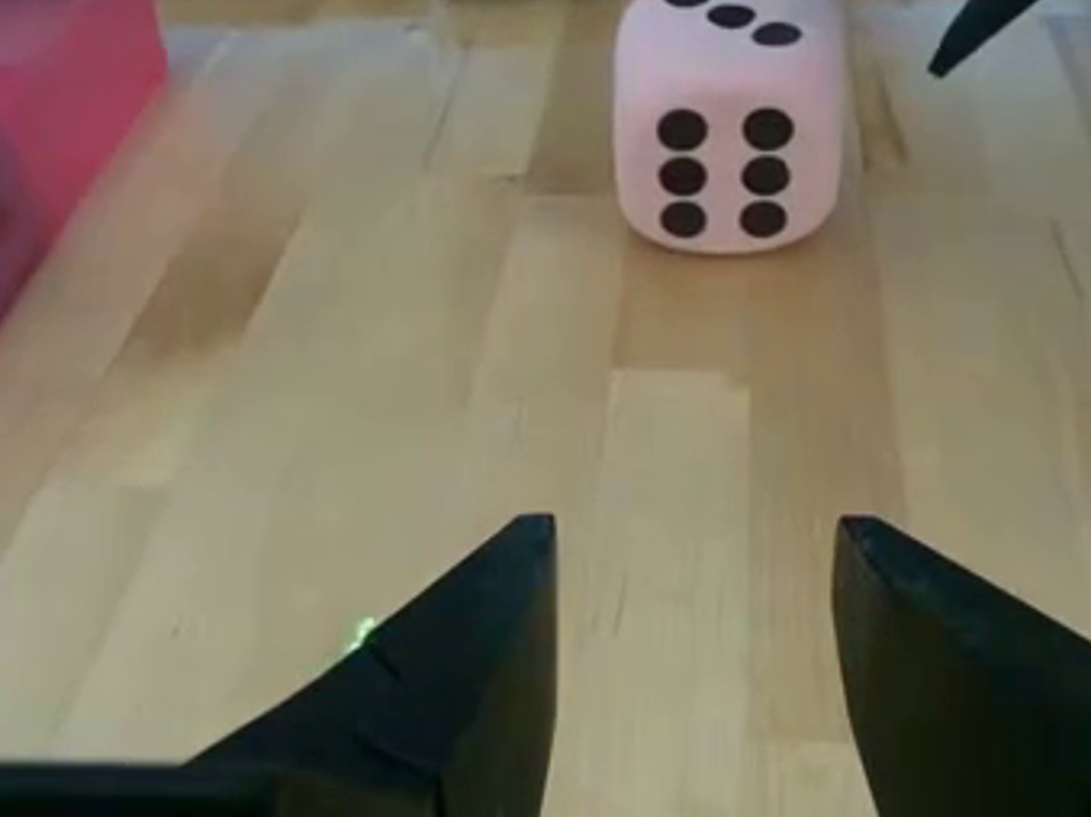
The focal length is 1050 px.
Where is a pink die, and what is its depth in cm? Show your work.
Pixel: (732, 78)
Edge pixels: (616, 112), (841, 112)
Span in pixels = 841 - 616 = 225 px
Physical span: about 7.2 cm
Depth = focal length * physical span / span in pixels = 1050 * 7.2 / 225 = 33.6 cm
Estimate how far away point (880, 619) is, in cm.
9.0
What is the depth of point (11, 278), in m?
0.403
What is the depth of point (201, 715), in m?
0.280
